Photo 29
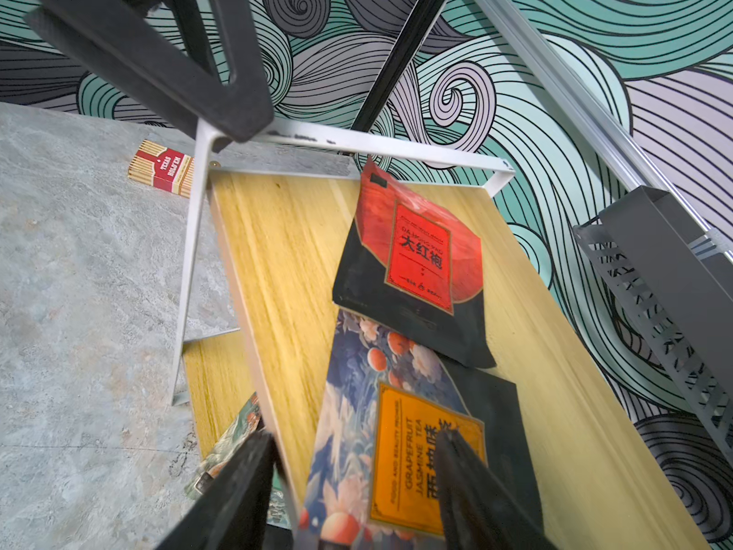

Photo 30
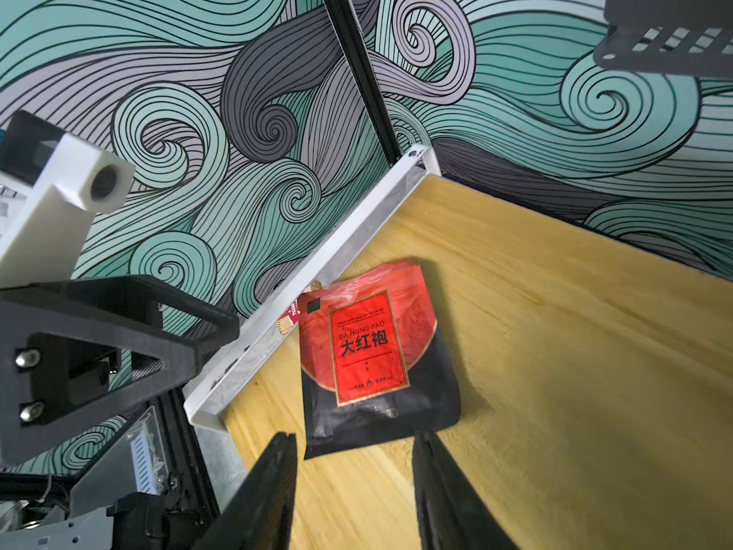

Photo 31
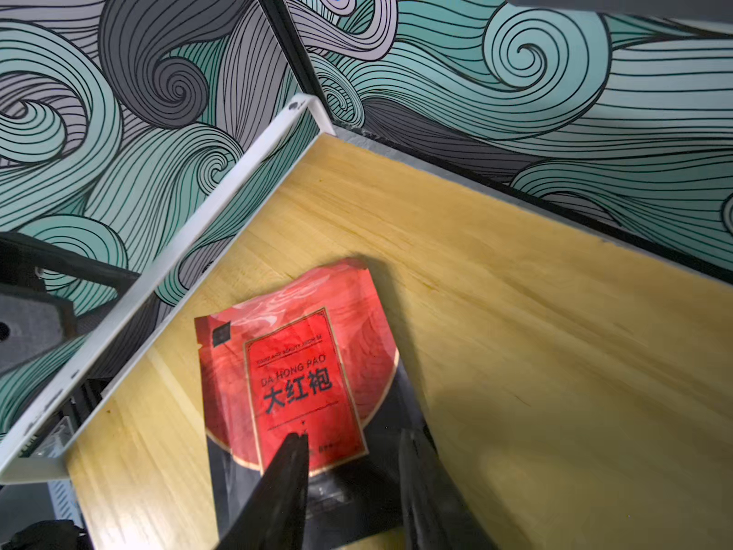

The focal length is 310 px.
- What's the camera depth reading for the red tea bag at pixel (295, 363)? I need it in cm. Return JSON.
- {"value_cm": 11.3}
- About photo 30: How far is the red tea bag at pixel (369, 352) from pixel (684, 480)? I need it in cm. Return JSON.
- {"value_cm": 11.7}
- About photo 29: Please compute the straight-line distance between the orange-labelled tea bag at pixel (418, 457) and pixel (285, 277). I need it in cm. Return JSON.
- {"value_cm": 7.3}
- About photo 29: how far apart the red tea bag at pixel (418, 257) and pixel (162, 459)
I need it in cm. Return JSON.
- {"value_cm": 35.3}
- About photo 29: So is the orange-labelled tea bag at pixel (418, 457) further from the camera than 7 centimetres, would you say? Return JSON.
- {"value": true}
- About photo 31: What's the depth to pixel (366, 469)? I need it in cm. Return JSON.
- {"value_cm": 9.5}
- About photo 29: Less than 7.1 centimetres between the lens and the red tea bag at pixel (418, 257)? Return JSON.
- {"value": false}
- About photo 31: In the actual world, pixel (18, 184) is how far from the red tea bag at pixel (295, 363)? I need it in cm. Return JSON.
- {"value_cm": 55.3}
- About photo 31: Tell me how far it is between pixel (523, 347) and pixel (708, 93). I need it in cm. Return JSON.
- {"value_cm": 36.6}
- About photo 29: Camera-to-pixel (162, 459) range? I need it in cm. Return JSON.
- {"value_cm": 31.9}
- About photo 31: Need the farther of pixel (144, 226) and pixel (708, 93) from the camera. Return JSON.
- {"value": "pixel (144, 226)"}
